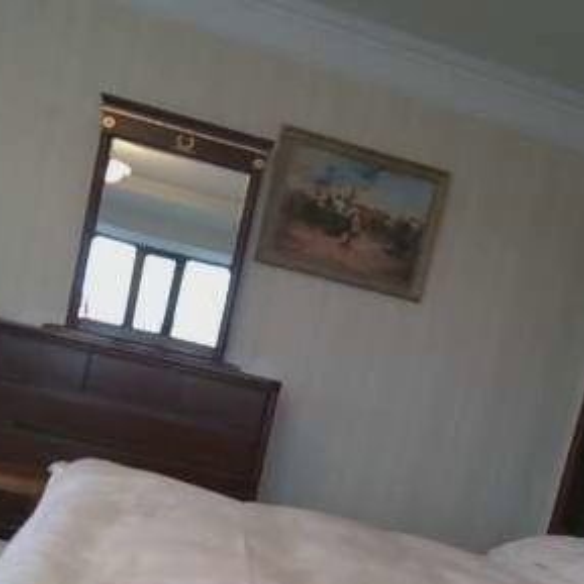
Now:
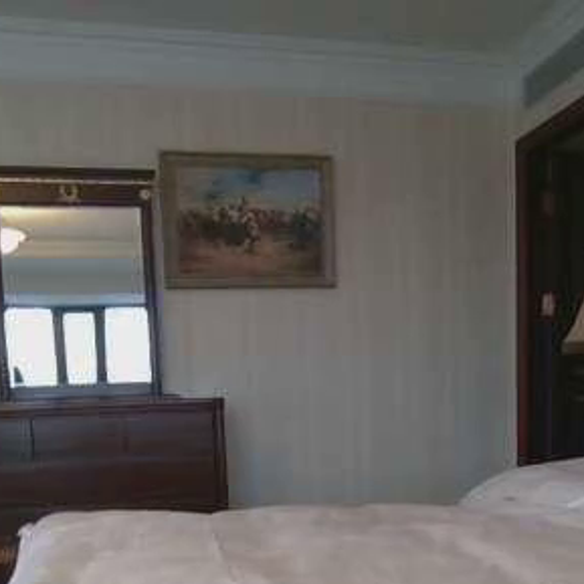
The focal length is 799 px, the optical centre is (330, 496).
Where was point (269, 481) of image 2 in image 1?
[303, 478]
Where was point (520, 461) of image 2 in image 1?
[554, 524]
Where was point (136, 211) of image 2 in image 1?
[246, 177]
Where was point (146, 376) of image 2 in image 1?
[211, 341]
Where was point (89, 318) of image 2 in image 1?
[171, 266]
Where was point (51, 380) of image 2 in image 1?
[117, 319]
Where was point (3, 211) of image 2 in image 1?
[117, 143]
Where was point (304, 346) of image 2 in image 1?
[372, 352]
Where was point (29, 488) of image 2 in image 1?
[70, 419]
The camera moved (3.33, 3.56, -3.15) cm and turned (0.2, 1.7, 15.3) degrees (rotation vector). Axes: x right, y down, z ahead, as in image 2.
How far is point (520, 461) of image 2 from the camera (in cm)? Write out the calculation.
Match in image 1: (554, 524)
Lens distortion: small
With the camera's turn undone = (554, 524) rotated by (-0.2, -1.7, -15.3) degrees = (529, 470)
Disparity in x = 529 − 520 = 9 px, too small to triangulate
Depth ≈ 409.1 cm
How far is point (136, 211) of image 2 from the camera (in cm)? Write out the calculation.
Match in image 1: (246, 177)
Lens distortion: small
With the camera's turn undone = (246, 177) rotated by (-0.2, -1.7, -15.3) degrees = (141, 215)
Disparity in x = 141 − 136 = 5 px, too small to triangulate
Depth ≈ 354.2 cm
